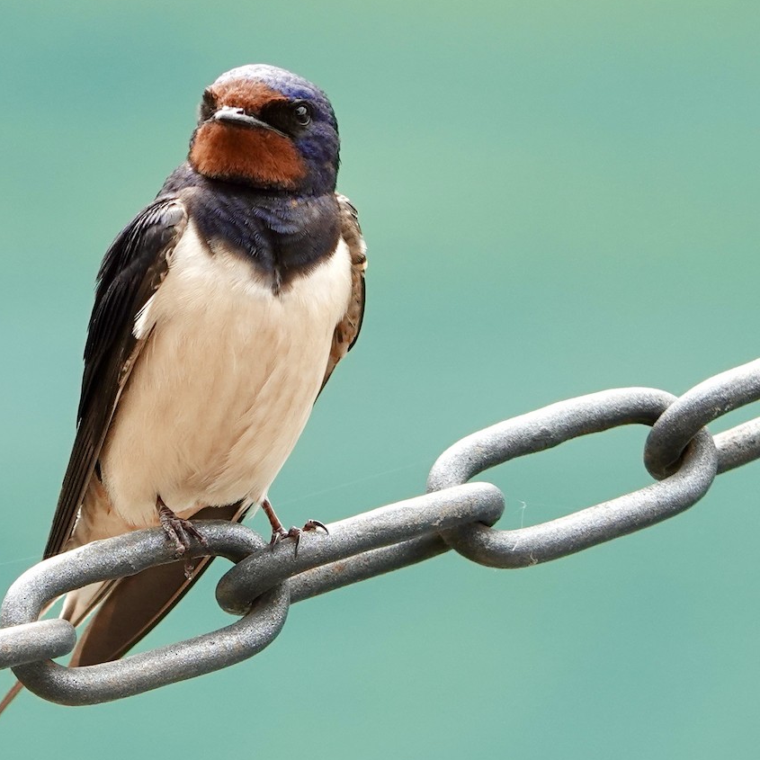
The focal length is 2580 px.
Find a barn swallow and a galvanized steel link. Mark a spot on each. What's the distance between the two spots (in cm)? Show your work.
Barn swallow: at (208, 344), depth ≈ 52.4 cm
Galvanized steel link: at (578, 521), depth ≈ 39.6 cm
Gap across the image ≈ 6.4 cm
Depth gap = 52.4 − 39.6 = 12.8 cm
Total distance = √(gap across the image² + depth gap²) = √(6.4² + 12.8²) = 14.3 cm
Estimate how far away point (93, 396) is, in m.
0.552
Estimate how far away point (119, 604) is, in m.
0.521
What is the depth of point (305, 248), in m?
0.526
